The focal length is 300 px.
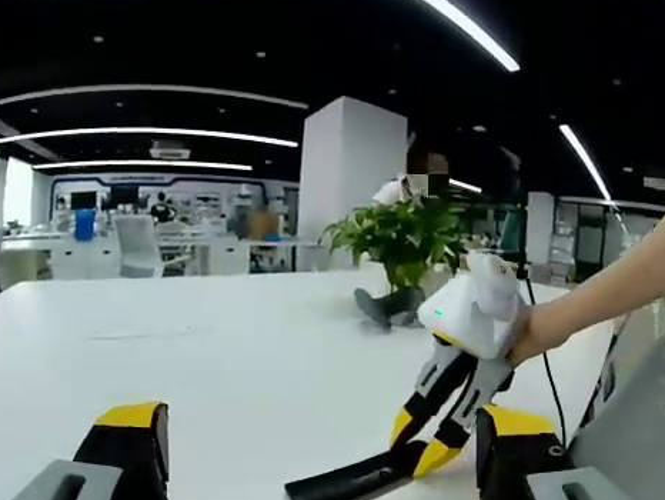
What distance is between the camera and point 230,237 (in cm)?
288.6

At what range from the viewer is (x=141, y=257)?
1.862 meters

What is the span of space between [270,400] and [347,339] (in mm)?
254

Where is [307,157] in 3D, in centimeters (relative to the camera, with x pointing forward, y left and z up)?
(382.1, 32.4, 120.7)

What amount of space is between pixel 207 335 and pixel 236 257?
236.1 cm

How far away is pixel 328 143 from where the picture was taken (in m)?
3.405

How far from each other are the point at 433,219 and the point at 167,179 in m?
5.535

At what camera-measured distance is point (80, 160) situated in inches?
161.34

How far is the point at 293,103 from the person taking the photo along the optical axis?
12.009ft

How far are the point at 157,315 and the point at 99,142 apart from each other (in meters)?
5.669

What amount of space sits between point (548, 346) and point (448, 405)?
0.189 meters

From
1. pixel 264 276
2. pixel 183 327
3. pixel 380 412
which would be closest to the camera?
pixel 380 412

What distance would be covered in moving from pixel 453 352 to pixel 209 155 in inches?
230.23

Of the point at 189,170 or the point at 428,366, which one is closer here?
the point at 428,366

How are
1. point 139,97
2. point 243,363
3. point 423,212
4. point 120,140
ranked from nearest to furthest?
point 243,363
point 423,212
point 139,97
point 120,140

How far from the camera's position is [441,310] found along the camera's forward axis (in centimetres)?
21.8

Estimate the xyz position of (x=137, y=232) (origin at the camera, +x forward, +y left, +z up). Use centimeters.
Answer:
(178.2, 135.2, 13.3)

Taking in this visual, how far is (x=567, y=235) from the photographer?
14.460 ft

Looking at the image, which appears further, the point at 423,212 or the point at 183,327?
the point at 423,212

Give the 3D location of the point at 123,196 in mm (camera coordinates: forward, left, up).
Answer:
(4377, 3713, 984)

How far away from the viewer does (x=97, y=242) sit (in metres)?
2.285

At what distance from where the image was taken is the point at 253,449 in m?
0.250

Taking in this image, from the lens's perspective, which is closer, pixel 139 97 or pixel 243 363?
pixel 243 363
